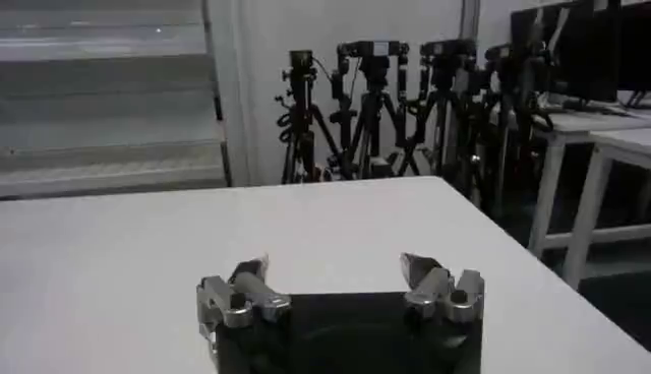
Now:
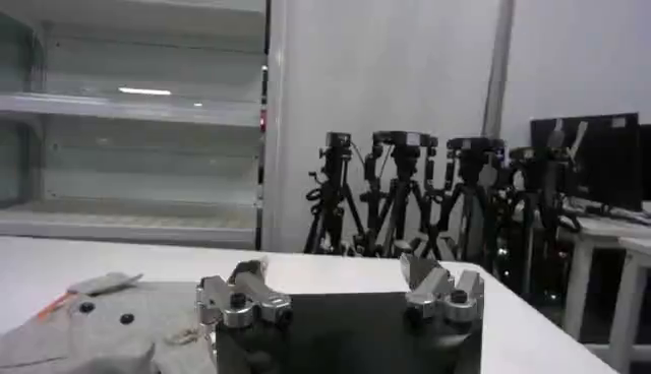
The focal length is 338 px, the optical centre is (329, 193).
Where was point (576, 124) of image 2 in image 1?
[557, 12]
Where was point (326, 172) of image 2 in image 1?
[292, 95]
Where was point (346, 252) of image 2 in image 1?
[322, 176]
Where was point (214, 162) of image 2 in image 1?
[173, 97]
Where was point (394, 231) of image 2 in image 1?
[368, 148]
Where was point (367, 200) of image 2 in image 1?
[338, 120]
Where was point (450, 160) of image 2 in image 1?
[423, 67]
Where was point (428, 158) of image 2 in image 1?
[400, 67]
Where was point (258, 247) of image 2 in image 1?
[229, 183]
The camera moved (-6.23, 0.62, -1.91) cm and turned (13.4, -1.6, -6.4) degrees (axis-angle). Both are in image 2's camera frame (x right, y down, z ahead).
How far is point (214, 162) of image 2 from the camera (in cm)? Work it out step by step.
Match in image 1: (173, 97)
Lens distortion: small
With the camera's turn undone = (173, 97) rotated by (-13.4, 1.6, 6.4) degrees = (197, 164)
Disparity in x = 197 - 214 = -17 px
Pixels from centre = 197 - 329 = -132 px
Depth = (focal length * move right - pixels from centre * move ahead) / disparity = (338 * (-6.23) - (-132) * (-1.91)) / (-17) = (-2105.74 - 252.12) / (-17) = -2357.86 / (-17) = 138.7 cm
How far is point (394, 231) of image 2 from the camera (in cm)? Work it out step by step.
Match in image 1: (368, 148)
Lens distortion: small
With the camera's turn undone = (368, 148) rotated by (-13.4, 1.6, 6.4) degrees = (378, 232)
Disparity in x = 378 - 394 = -16 px
Pixels from centre = 378 - 329 = 49 px
Depth = (focal length * move right - pixels from centre * move ahead) / disparity = (338 * (-6.23) - 49 * (-1.91)) / (-16) = (-2105.74 - (-93.59)) / (-16) = -2012.15 / (-16) = 125.8 cm
